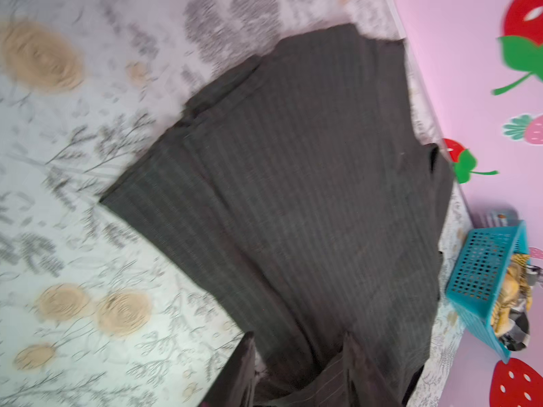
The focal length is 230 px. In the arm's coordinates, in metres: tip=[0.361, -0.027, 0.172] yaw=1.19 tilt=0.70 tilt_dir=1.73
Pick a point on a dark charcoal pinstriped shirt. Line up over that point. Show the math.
Dark charcoal pinstriped shirt: at (288, 194)
Going straight down, the gripper lands at: (204, 252)
Error right in the image ≈ 0.098 m
Error up in the image ≈ 0.049 m
Image right, in the arm's axes = (cos(yaw), sin(yaw)) = (cos(1.19), sin(1.19)) = (0.372, 0.928)
Image up, in the arm's axes = (-sin(yaw), cos(yaw)) = (-0.928, 0.372)
Move = error right × image right + error up × image up = 0.098 × (0.372, 0.928) + 0.049 × (-0.928, 0.372) = (-0.009, 0.109) m
Target = tip + move = (0.361, -0.027) + (-0.009, 0.109) = (0.352, 0.082) m
Length of the move = √((-0.009)² + 0.109²) = 0.109 m
Lined up already (within 0.02 m)? 0.109 ≥ 0.02, so no
